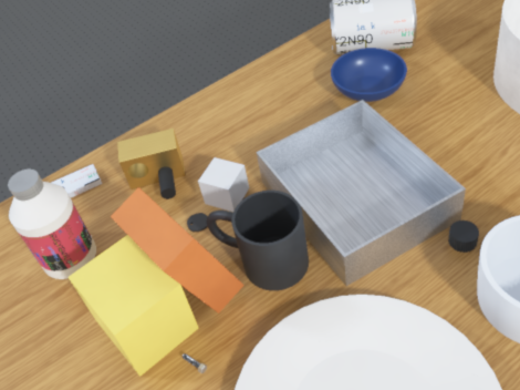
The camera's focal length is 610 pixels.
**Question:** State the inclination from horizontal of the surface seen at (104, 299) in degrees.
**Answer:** 0 deg

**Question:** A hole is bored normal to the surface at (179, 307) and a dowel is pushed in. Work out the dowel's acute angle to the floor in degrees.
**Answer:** 0 deg

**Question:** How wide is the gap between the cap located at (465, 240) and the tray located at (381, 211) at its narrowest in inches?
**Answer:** 0.3 inches

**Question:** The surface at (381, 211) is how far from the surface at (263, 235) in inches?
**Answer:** 5.1 inches

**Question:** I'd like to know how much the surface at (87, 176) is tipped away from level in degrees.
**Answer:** 1 deg

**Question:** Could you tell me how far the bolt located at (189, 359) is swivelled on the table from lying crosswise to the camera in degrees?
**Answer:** 36 deg

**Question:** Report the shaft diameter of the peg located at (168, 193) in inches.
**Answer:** 0.7 inches

